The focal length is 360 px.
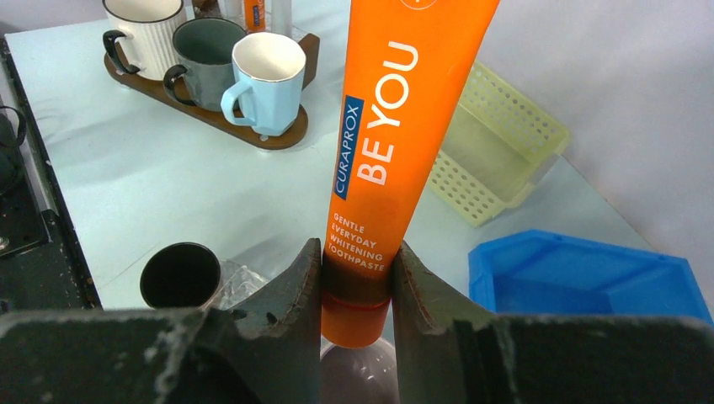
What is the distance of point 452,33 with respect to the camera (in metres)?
0.083

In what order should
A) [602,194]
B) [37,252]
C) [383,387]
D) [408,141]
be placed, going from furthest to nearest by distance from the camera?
[602,194] > [37,252] > [408,141] > [383,387]

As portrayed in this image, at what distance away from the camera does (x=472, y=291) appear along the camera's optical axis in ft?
1.438

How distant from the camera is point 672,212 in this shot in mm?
554

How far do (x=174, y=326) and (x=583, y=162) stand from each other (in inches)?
28.94

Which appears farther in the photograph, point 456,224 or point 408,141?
point 456,224

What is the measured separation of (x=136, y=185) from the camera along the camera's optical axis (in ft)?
1.474

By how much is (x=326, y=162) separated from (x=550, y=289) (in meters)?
0.354

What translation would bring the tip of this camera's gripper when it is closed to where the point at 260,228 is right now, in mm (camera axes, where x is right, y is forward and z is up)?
(-124, 303, -14)

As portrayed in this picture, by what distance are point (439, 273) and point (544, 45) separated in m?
0.441

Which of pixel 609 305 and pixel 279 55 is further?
pixel 609 305

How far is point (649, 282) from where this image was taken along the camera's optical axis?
448 millimetres

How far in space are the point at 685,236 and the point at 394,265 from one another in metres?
0.653

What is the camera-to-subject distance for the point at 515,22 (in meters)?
0.635

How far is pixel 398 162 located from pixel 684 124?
0.603m

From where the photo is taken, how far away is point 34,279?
373mm

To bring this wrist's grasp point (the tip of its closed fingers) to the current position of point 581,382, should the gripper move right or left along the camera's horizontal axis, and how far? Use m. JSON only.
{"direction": "right", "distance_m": 0.019}

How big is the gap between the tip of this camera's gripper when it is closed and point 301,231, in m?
0.321

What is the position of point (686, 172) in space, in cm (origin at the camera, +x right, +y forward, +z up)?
(47.4, 52.0, 4.5)

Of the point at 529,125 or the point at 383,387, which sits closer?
the point at 383,387

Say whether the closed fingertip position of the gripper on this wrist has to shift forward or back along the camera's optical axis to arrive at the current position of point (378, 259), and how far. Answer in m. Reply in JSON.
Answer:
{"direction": "back", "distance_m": 0.035}

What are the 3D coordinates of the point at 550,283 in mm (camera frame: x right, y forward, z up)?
(258, 488, -108)

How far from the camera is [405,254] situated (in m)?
0.115

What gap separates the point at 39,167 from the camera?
44.2cm

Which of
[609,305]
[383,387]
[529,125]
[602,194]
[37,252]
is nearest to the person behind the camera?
[383,387]

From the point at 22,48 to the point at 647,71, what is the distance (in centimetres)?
89.7

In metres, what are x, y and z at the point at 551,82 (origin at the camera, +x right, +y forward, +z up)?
(0.334, 0.629, 0.211)
